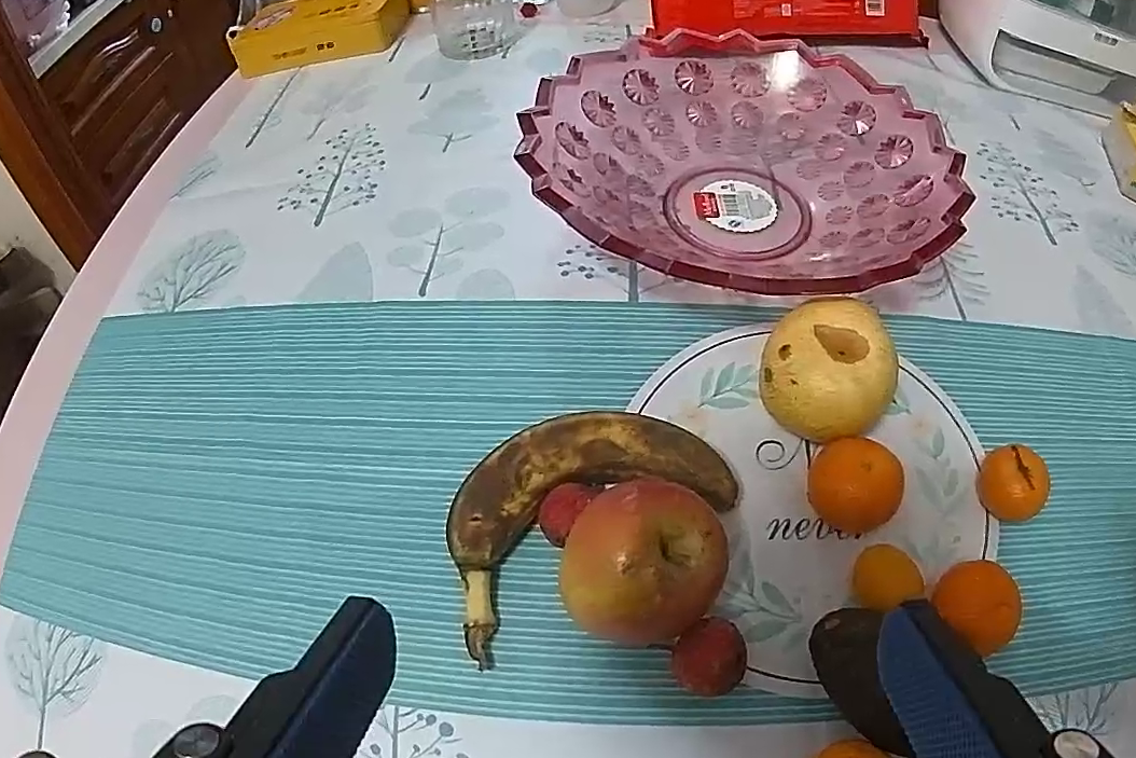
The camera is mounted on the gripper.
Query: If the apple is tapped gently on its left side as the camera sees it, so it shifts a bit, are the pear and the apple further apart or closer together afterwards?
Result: closer together
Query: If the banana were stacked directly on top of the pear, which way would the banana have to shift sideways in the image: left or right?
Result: right
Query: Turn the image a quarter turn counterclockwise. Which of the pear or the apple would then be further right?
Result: the apple
